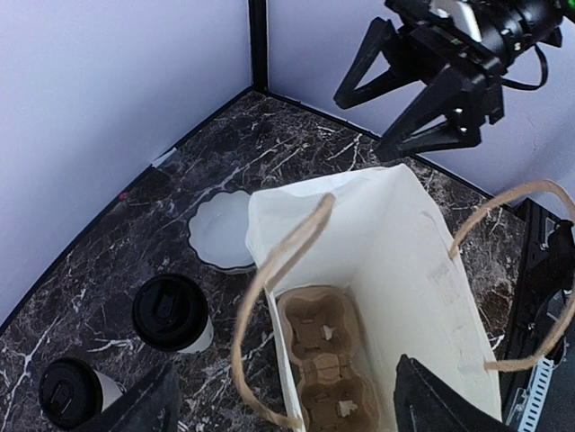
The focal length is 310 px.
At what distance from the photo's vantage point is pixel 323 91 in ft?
2.301

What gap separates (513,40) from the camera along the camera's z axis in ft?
0.486

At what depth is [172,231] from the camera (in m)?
0.495

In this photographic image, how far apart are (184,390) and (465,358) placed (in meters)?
0.181

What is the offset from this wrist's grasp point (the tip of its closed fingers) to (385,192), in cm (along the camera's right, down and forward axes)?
(8.4, -7.5, 14.9)

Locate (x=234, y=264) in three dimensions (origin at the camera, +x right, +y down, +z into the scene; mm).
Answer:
(-64, 65, 421)

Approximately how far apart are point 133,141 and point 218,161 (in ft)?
0.570

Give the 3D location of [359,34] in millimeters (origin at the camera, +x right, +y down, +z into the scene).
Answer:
(163, -373, 542)

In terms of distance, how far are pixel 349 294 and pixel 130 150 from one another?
46.8 cm

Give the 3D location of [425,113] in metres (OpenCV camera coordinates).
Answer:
(0.088, -0.063, 0.166)

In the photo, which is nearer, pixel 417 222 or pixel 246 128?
pixel 417 222

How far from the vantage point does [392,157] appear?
0.650 ft

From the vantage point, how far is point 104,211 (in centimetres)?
52.3

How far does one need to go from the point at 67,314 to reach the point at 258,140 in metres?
0.484

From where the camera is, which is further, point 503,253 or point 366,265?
point 503,253

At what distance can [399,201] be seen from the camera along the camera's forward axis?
0.242m

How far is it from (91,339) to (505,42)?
59.1 cm

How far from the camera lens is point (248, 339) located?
399 millimetres

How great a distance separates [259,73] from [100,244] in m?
0.564

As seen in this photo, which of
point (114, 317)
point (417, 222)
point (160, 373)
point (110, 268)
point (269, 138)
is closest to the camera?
point (160, 373)

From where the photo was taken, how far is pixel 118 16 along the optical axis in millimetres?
368

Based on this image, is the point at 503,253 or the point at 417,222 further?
the point at 503,253

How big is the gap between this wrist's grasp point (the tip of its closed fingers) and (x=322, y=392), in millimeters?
301

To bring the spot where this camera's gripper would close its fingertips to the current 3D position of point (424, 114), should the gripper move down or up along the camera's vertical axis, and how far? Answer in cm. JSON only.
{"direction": "up", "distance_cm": 11.6}

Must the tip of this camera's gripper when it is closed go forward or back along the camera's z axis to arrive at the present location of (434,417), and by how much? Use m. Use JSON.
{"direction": "back", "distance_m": 0.033}

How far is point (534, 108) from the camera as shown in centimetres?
41.2

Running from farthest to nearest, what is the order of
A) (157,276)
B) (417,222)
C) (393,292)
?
(157,276)
(393,292)
(417,222)
